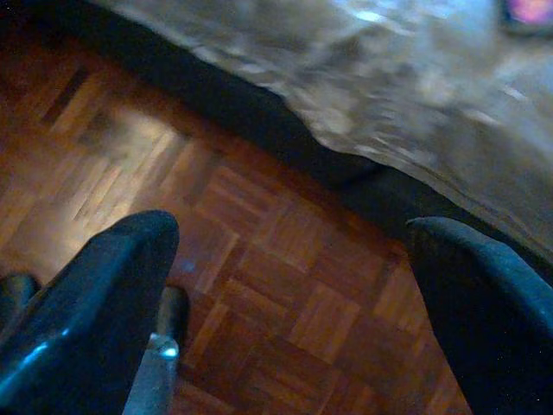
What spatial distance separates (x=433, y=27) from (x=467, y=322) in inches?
12.63

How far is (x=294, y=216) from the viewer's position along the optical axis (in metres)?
0.70

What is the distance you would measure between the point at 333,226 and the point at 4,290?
0.61 meters

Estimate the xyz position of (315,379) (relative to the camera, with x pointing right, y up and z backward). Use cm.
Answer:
(8.0, -34.2, -68.7)

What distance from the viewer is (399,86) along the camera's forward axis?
34.2 cm

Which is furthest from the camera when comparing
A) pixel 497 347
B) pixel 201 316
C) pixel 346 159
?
pixel 201 316

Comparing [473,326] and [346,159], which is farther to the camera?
[346,159]

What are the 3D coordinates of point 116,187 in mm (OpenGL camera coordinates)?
(-304, 38, -659)

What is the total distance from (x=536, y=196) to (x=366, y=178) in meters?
0.20

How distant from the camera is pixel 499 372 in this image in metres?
0.07

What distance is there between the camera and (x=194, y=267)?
67.1 cm

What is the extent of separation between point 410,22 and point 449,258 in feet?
1.00

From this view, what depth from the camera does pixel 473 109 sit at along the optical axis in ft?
1.11

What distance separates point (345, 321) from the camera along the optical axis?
700 millimetres

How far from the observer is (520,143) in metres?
0.35

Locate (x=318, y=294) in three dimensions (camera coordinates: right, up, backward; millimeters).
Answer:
(86, -176, -696)

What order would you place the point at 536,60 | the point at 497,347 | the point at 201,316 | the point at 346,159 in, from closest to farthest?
the point at 497,347, the point at 536,60, the point at 346,159, the point at 201,316

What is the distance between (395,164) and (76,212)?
569mm

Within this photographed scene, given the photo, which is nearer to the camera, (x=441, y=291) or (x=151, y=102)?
(x=441, y=291)

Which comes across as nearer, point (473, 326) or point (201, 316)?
point (473, 326)

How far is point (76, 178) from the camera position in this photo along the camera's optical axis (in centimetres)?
65.0

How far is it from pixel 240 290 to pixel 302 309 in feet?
0.43

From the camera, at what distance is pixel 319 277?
2.295 feet
